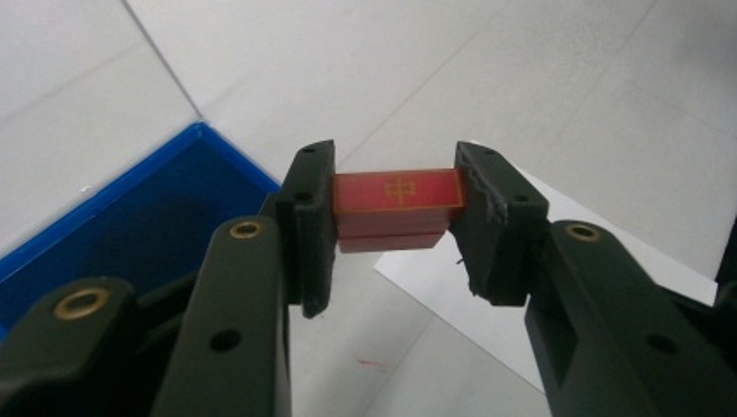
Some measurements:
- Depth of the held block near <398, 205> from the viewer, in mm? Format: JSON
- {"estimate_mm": 100}
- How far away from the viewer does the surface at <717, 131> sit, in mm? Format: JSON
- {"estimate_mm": 253}
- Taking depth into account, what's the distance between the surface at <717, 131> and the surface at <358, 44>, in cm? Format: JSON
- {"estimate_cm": 25.1}
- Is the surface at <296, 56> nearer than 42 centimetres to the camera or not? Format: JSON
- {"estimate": true}
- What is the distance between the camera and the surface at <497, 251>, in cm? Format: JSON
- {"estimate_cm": 8.5}
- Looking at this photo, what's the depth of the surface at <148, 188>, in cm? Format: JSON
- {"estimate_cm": 19.2}
